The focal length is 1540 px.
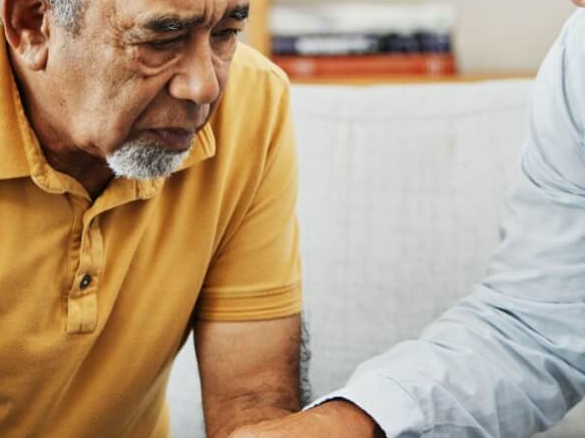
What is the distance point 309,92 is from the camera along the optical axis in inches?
81.6

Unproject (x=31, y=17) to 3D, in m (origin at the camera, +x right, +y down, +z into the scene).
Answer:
(-0.23, -0.18, 1.41)

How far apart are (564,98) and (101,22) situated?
48 centimetres

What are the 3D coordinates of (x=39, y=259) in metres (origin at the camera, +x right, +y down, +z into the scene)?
(-0.23, 0.04, 1.46)

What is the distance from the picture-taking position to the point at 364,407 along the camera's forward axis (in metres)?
1.45

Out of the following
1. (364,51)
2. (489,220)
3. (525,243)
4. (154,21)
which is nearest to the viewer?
(154,21)

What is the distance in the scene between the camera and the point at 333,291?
1944 millimetres

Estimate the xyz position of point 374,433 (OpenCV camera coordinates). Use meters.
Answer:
(0.08, 0.20, 1.45)

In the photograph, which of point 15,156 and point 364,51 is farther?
point 364,51

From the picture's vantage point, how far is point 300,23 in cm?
272

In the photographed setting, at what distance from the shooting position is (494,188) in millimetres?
1961

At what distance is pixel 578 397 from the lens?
161 cm

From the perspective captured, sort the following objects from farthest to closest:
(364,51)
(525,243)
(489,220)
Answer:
(364,51), (489,220), (525,243)

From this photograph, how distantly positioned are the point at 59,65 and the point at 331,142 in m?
0.66

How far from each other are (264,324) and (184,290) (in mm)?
91

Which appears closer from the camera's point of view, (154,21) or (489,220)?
(154,21)

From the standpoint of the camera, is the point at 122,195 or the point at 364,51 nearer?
the point at 122,195

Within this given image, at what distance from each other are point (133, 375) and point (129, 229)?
0.14m

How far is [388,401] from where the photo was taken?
4.78 feet

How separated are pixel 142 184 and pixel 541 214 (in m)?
0.41

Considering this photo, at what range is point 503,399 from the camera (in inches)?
60.0

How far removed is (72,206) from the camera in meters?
1.47

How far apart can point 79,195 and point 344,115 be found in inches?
25.0
